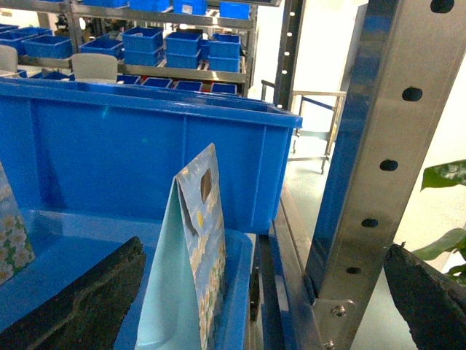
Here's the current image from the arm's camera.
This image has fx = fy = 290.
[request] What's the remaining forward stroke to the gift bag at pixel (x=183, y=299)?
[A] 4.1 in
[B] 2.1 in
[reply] [B] 2.1 in
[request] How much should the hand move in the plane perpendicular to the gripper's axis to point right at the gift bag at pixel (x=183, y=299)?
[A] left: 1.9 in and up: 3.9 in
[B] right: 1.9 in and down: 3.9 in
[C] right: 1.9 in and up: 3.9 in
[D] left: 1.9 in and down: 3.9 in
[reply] [D] left: 1.9 in and down: 3.9 in
